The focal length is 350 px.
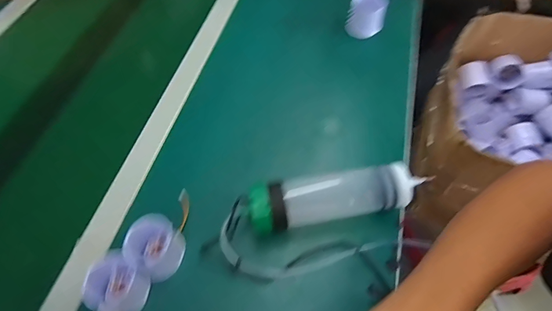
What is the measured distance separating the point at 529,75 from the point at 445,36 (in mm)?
304

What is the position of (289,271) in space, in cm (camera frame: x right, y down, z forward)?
(1.6, 13.7, 41.2)

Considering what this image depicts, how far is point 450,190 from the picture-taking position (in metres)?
0.59

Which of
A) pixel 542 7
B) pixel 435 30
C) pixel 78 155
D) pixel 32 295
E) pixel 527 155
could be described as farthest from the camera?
pixel 435 30

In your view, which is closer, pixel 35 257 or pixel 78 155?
pixel 35 257

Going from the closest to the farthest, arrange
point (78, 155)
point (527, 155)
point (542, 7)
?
point (78, 155)
point (527, 155)
point (542, 7)

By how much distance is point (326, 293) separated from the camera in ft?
1.36

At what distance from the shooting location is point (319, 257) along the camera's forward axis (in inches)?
16.61

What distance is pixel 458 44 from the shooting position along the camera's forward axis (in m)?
0.68

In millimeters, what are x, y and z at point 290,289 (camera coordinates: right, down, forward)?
(18, 166, 430)

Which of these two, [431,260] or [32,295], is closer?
[431,260]

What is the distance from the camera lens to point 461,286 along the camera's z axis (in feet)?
0.81

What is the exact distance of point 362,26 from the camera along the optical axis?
61.2cm

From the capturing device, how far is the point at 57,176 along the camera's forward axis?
0.56 meters

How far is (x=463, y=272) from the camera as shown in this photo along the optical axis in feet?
0.83

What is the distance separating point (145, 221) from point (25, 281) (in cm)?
16.9

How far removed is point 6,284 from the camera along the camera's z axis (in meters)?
0.41

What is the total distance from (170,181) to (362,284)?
0.997ft

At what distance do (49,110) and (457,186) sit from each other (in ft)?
2.32

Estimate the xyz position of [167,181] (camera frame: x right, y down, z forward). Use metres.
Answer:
(-0.161, 0.039, 0.515)

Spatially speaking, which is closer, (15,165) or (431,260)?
(431,260)

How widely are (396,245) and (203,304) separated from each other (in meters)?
0.24

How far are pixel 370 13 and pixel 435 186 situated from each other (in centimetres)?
32.1
